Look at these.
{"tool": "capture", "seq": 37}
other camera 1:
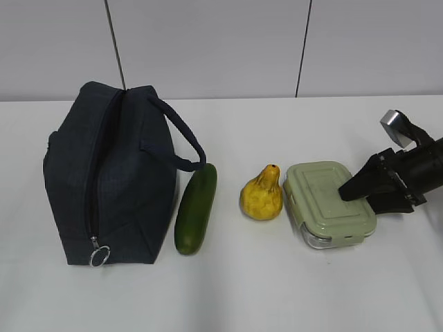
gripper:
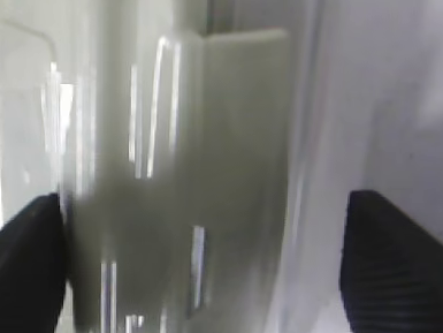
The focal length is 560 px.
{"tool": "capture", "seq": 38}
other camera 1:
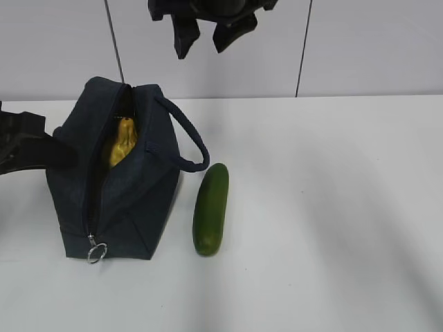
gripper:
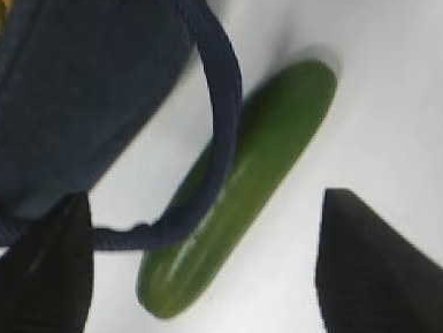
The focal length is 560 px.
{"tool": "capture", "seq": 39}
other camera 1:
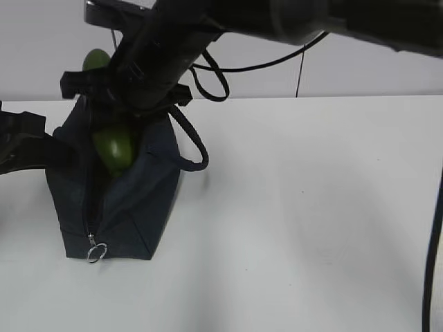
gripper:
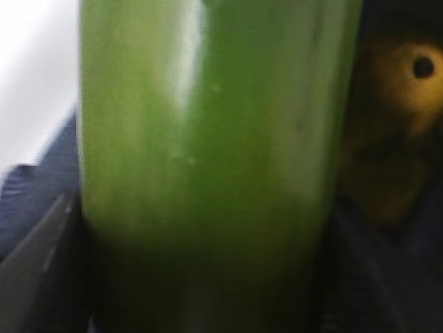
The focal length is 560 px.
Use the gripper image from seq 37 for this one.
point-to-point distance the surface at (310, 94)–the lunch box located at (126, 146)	7 cm
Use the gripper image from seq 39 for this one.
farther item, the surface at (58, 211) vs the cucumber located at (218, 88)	The surface at (58, 211)
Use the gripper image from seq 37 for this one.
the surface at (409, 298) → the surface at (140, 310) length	4 cm
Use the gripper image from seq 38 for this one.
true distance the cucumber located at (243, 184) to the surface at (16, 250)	23 cm
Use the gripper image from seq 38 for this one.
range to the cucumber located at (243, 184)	32 cm
